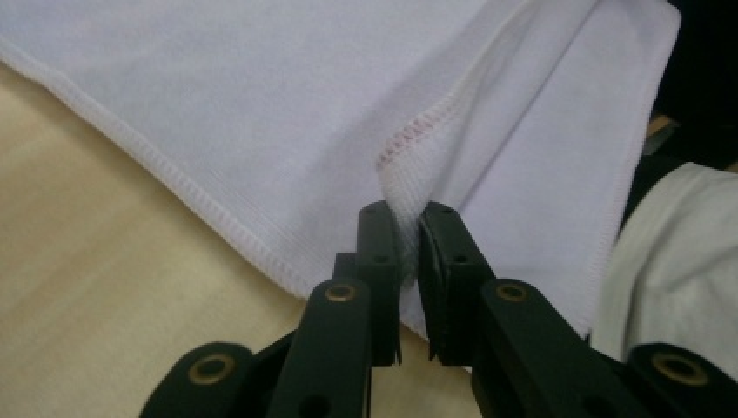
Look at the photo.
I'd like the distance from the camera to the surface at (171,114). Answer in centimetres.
13.4
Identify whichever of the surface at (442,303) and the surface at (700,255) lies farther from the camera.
surface at (700,255)
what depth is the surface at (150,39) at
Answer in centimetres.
15.3
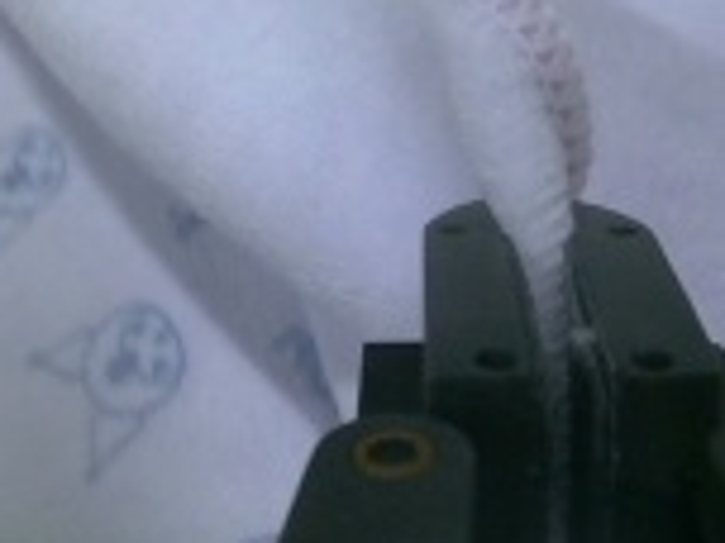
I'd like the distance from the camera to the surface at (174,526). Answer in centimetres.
15.0
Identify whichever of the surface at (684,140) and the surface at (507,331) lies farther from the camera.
surface at (684,140)
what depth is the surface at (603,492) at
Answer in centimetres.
7.9
